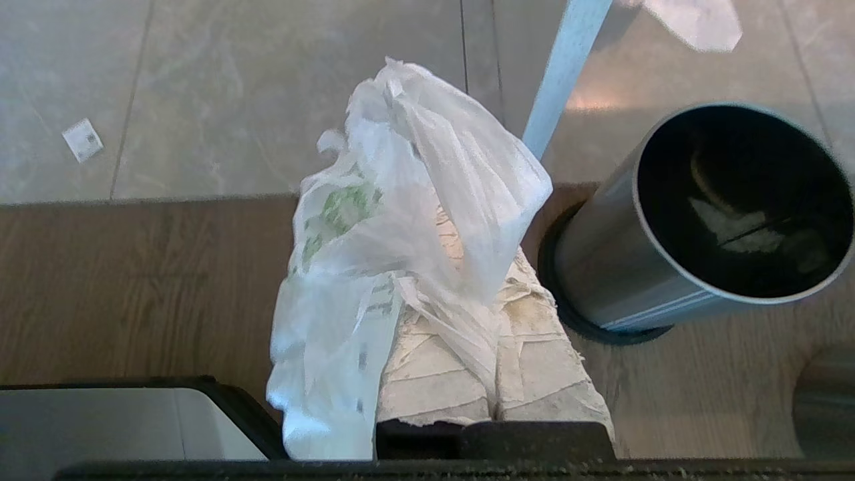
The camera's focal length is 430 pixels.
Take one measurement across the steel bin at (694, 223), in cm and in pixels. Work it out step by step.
True size ≈ 19.0 cm
Edges: (665, 117), (718, 312)
Apparent size = √((718 − 665)² + (312 − 117)²) = 202 px
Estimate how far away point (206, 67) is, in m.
0.798
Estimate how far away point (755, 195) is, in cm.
46.6
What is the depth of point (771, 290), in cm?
41.1
